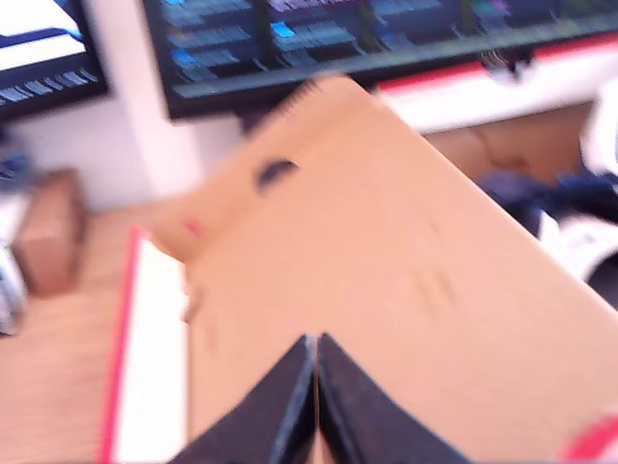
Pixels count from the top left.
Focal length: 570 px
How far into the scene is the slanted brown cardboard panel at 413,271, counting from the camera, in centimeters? 26.9
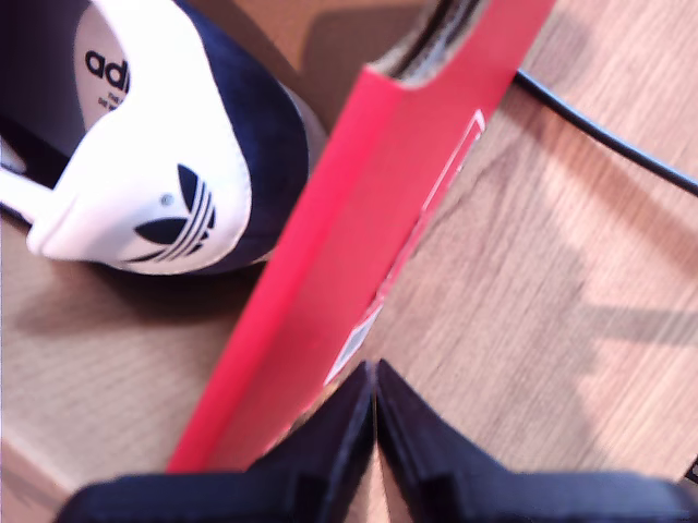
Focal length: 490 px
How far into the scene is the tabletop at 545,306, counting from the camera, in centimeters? 16.8
